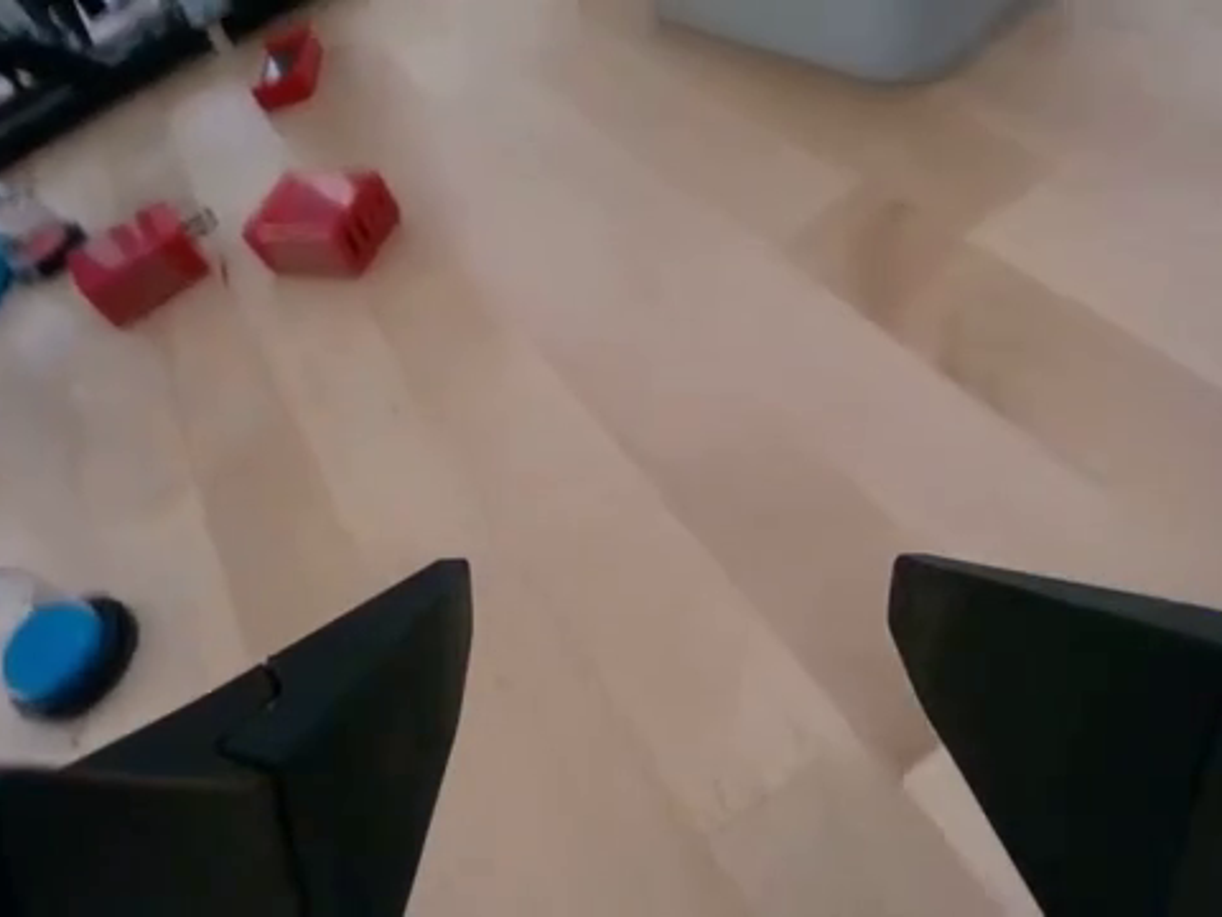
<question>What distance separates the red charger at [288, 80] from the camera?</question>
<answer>Seen from the camera, the red charger at [288, 80] lies at a depth of 499 mm.</answer>
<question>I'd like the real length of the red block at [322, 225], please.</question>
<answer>Measured along its longest side, the red block at [322, 225] is about 70 mm.</answer>
